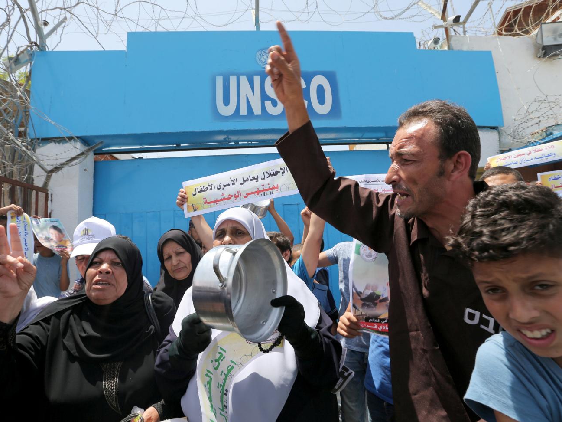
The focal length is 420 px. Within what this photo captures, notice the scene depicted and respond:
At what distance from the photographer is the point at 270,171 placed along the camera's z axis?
12.0ft

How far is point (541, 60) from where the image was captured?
6.39m

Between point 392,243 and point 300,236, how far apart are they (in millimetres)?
4288

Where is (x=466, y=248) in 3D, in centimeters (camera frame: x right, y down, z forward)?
(46, 9, 105)

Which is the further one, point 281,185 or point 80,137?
point 80,137

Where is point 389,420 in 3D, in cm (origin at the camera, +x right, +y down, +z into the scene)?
(54, 103, 206)

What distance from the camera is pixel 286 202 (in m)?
5.71

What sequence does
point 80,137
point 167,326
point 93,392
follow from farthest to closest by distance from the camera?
point 80,137, point 167,326, point 93,392

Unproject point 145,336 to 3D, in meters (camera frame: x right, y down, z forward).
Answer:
(-0.72, 0.66, 2.23)

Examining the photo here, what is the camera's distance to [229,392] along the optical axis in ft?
5.60

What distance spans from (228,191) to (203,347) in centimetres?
219

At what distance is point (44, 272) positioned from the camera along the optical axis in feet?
13.2

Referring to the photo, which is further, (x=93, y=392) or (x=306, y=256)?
(x=306, y=256)

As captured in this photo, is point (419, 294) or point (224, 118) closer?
point (419, 294)

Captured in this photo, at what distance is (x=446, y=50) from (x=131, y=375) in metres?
5.98

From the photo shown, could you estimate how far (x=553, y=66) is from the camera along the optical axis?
6414 mm

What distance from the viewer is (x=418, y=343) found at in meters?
1.26

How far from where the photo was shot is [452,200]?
1339 millimetres

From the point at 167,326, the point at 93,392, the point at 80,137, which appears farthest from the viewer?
the point at 80,137

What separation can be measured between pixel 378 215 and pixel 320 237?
1.31 metres

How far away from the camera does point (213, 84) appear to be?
5524 mm

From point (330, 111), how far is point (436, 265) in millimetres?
4556

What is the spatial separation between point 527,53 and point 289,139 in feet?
21.7
